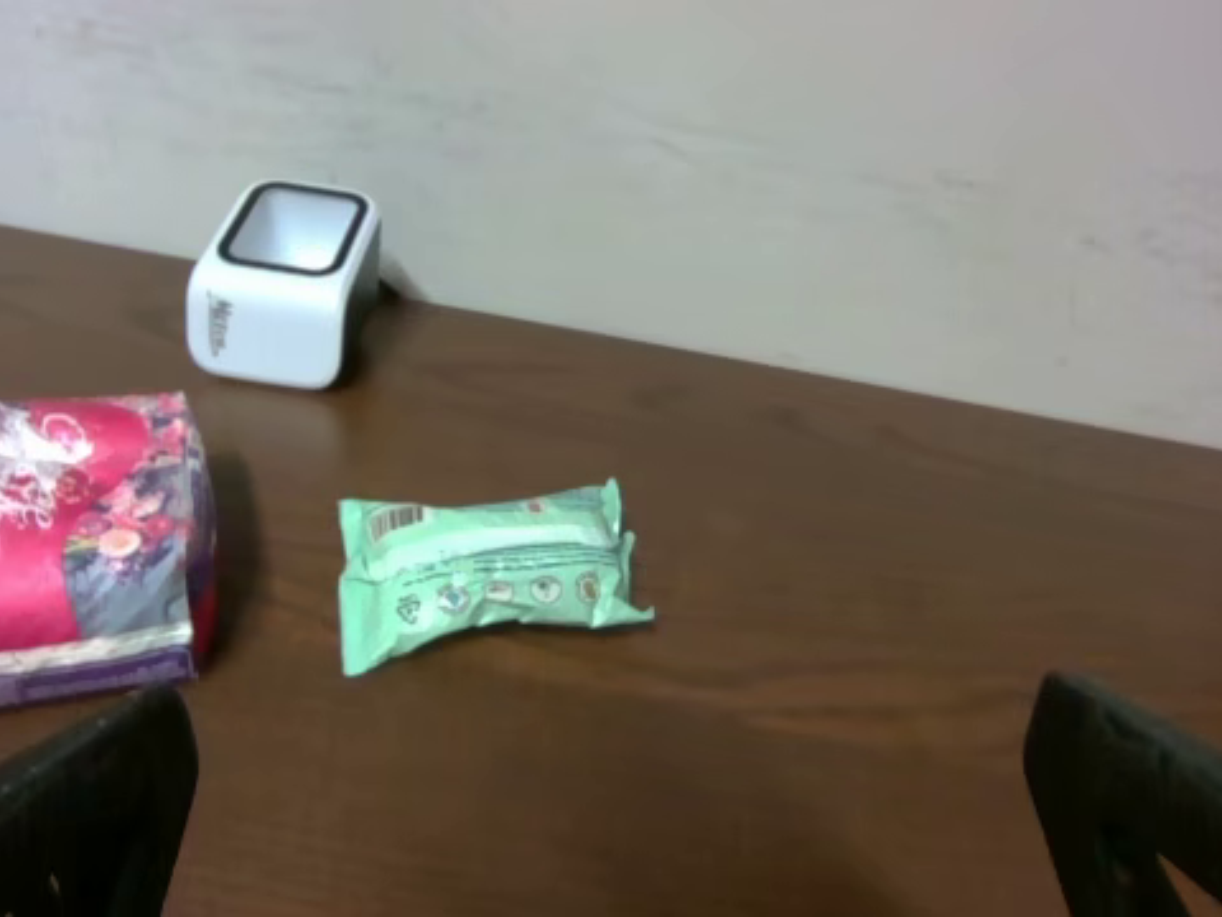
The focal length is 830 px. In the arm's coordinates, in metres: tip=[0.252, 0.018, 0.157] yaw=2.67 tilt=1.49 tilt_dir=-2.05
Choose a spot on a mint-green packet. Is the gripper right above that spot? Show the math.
Mint-green packet: at (456, 569)
Spot straight below the gripper: below the image
Error right in the image ≈ -0.042 m
Error up in the image ≈ 0.192 m
Image right, in the arm's axes = (cos(yaw), sin(yaw)) = (cos(2.67), sin(2.67)) = (-0.891, 0.454)
Image up, in the arm's axes = (-sin(yaw), cos(yaw)) = (-0.454, -0.891)
Move = error right * image right + error up * image up = -0.042 * (-0.891, 0.454) + 0.192 * (-0.454, -0.891) = (-0.050, -0.190) m
Target = tip + move = (0.252, 0.018) + (-0.050, -0.190) = (0.202, -0.172) m
Length of the move = sqrt((-0.050)^2 + (-0.190)^2) = 0.196 m
Lined up (within 0.02 m)? 0.196 >= 0.02, so no
